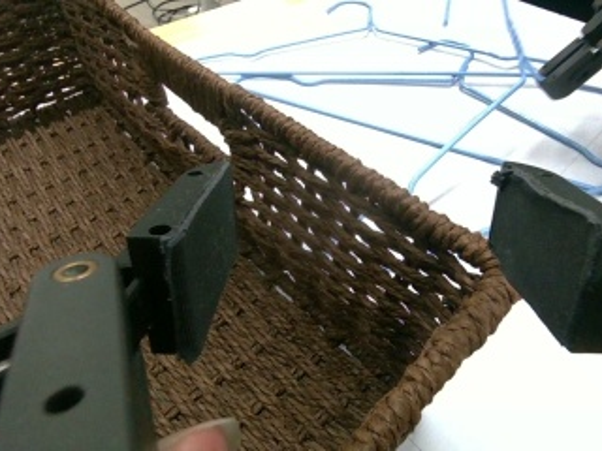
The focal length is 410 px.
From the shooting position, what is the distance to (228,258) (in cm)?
10.8

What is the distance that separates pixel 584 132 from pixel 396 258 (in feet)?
1.014

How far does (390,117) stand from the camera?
36.4 cm

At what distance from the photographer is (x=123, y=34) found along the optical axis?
25.2 cm

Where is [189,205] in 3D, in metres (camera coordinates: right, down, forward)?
(-0.023, -0.004, 0.088)

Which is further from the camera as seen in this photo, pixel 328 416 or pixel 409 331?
pixel 328 416

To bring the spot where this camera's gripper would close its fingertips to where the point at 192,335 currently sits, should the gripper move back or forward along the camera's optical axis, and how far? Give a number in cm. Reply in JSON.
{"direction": "back", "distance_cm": 2.2}

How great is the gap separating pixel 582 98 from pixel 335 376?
14.68 inches

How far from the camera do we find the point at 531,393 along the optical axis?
0.661ft

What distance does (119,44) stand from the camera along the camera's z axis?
0.875ft

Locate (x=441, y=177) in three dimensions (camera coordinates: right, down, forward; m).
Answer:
(0.110, -0.038, 0.311)

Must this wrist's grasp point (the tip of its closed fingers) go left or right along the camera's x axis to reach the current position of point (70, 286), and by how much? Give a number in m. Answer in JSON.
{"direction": "left", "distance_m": 0.054}

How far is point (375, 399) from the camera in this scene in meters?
0.201

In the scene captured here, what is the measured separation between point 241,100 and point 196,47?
310 millimetres

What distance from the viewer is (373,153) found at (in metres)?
0.331

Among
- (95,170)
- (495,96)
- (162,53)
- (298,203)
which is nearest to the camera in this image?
(298,203)

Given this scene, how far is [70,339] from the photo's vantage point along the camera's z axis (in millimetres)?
62

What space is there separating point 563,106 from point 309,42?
274 millimetres

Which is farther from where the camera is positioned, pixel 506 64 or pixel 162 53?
pixel 506 64

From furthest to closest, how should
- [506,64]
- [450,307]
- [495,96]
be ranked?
[506,64] > [495,96] > [450,307]

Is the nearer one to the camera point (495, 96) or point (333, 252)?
point (333, 252)

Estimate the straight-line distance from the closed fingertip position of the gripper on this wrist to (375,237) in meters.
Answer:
0.050

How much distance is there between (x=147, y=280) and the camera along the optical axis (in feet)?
0.260

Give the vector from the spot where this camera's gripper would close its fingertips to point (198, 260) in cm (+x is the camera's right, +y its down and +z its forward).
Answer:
(-3.6, 1.2, -2.1)

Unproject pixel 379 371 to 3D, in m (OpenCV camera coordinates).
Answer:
(0.041, 0.076, 0.209)

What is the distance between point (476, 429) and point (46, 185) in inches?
12.55

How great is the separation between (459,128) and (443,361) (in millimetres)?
304
